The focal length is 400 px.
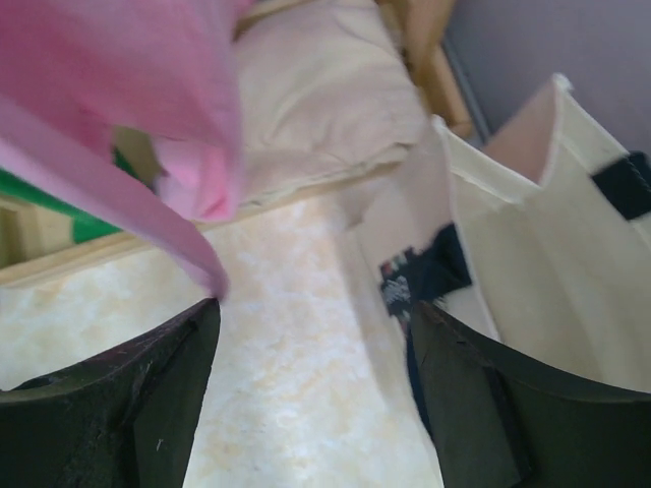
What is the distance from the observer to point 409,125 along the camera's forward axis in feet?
1.285

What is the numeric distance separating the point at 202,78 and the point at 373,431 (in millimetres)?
405

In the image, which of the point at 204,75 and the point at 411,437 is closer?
the point at 204,75

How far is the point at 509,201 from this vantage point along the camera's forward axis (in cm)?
26.8

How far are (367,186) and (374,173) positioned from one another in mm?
22

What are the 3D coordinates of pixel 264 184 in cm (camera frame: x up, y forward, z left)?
(6.4, 40.5, 6.1)

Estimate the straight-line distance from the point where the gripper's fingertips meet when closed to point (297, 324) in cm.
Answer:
32.6

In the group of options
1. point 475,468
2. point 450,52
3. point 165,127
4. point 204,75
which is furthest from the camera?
point 450,52

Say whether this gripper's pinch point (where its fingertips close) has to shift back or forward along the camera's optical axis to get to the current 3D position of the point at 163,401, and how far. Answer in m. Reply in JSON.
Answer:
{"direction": "back", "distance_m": 0.055}

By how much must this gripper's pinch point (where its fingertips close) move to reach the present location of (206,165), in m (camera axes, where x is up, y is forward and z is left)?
(0.079, 0.136, 0.081)

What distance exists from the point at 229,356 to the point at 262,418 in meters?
0.080

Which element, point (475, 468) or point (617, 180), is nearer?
point (475, 468)

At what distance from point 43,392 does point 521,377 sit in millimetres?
83

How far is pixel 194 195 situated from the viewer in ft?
1.025

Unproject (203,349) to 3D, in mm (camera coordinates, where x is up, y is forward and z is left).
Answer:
(-33, 127, 39)

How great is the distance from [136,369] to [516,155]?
28.1 centimetres

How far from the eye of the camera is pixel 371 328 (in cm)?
46.2

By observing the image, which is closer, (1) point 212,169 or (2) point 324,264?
(1) point 212,169

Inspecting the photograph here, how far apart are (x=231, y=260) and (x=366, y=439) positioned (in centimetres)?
25.8

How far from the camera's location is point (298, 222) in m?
0.483

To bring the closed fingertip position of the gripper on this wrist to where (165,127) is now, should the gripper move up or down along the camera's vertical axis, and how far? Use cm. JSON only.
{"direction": "up", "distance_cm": 8.4}

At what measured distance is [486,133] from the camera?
1.582ft

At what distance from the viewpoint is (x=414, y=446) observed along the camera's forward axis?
0.441 metres

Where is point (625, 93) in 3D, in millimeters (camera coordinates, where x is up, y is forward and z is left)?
(124, 316, -240)

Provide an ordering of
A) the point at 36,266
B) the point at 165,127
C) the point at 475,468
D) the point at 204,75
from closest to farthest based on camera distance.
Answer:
the point at 475,468 < the point at 204,75 < the point at 165,127 < the point at 36,266

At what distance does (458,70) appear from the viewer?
0.500m

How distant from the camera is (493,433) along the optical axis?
0.079m
